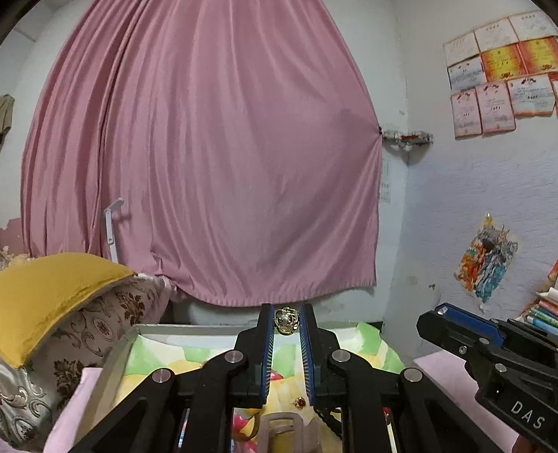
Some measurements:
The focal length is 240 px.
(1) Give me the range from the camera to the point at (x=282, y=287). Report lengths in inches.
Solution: 51.8 in
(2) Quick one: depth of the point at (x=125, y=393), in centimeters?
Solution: 16.4 cm
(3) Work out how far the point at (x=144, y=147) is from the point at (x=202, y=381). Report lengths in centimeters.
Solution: 135.1 cm
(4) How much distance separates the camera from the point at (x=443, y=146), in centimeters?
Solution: 103.8 cm
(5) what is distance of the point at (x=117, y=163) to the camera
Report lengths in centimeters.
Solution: 109.2 cm
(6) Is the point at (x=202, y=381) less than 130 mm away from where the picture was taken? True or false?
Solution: True
